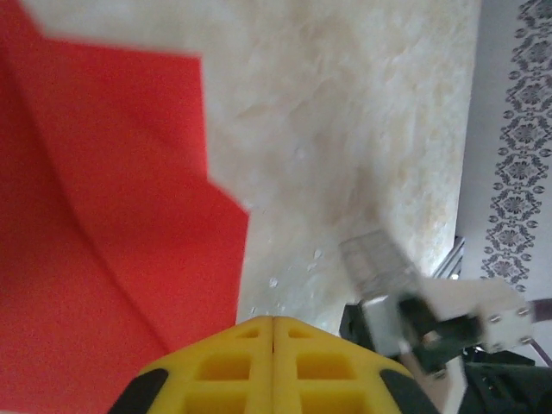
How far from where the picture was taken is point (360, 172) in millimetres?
267

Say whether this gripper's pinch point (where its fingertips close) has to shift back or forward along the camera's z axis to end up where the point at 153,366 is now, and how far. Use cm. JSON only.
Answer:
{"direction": "back", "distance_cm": 2.8}

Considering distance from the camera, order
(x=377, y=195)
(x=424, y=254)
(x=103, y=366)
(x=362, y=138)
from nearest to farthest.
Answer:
(x=103, y=366) < (x=362, y=138) < (x=377, y=195) < (x=424, y=254)

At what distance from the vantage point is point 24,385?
0.11 m

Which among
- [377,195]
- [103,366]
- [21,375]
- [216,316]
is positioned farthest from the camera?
[377,195]

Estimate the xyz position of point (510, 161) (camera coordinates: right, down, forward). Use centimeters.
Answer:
(39.6, -8.0, 55.4)

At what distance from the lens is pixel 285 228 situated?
20.3cm

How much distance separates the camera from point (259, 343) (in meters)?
0.07

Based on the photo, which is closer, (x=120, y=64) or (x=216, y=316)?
(x=120, y=64)

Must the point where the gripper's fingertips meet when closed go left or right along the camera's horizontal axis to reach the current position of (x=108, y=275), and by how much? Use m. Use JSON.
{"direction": "left", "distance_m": 0.060}

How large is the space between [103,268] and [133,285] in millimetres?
14

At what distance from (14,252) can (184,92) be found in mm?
81

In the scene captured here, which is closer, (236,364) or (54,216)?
(236,364)

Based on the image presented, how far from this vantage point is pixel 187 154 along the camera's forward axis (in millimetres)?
141

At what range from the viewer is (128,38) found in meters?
0.12

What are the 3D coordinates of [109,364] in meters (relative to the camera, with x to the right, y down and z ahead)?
(-0.061, 0.059, 0.129)

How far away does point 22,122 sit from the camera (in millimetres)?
97

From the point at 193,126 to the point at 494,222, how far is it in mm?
623

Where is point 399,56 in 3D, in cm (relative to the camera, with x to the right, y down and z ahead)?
(11.1, -13.2, 29.0)

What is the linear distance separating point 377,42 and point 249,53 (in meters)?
0.14

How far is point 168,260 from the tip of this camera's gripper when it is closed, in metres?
0.07

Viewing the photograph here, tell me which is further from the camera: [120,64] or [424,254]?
[424,254]

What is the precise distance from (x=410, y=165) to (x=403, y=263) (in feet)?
0.79

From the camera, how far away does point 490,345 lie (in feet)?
0.39

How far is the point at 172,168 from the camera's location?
0.14 metres

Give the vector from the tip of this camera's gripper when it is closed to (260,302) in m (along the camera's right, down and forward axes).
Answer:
(-0.007, 0.019, 0.101)

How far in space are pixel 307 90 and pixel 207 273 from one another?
4.66 inches
